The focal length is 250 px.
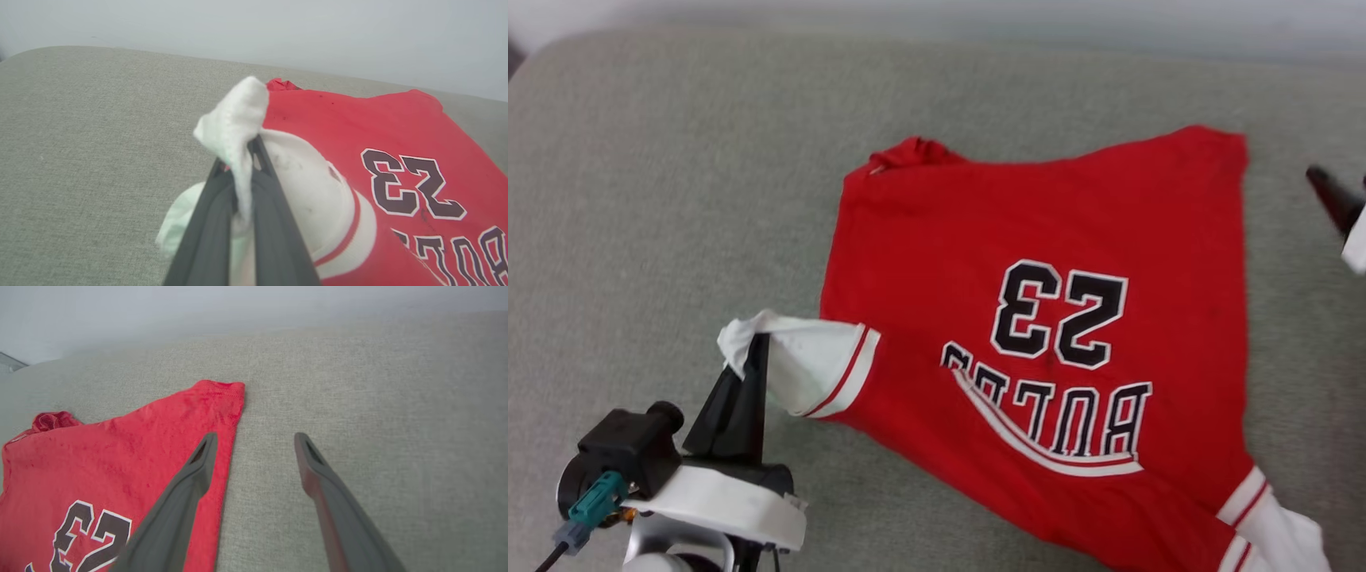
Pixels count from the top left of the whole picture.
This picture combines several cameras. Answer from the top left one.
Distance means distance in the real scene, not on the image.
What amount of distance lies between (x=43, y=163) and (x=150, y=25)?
17.81 inches

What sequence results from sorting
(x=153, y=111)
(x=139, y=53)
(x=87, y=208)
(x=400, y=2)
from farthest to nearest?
1. (x=400, y=2)
2. (x=139, y=53)
3. (x=153, y=111)
4. (x=87, y=208)

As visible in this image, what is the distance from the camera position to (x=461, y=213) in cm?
24.8

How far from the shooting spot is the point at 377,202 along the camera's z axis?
0.243 metres

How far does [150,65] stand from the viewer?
385 mm

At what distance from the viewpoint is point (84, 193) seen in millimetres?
210

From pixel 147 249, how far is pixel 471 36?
2.651 feet

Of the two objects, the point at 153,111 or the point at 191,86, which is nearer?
the point at 153,111

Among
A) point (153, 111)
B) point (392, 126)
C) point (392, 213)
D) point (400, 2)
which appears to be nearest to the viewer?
point (392, 213)

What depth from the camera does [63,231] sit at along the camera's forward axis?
188 millimetres

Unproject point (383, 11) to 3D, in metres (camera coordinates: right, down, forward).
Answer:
(0.297, -0.302, 0.530)

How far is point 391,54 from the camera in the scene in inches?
23.80

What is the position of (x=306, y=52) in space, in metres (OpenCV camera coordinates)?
(0.132, -0.230, 0.601)

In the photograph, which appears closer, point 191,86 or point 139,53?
point 191,86

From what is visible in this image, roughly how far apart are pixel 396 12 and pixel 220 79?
460 mm

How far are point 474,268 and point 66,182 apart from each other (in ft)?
1.179

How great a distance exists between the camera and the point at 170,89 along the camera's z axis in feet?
1.098

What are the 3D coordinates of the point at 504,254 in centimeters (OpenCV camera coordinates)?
(23.1, 10.4, 22.2)

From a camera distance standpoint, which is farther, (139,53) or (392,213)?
(139,53)

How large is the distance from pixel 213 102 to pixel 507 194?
1.199ft

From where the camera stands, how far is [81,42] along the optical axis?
0.594m

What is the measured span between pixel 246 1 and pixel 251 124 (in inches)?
20.98

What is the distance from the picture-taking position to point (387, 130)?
32.7 cm
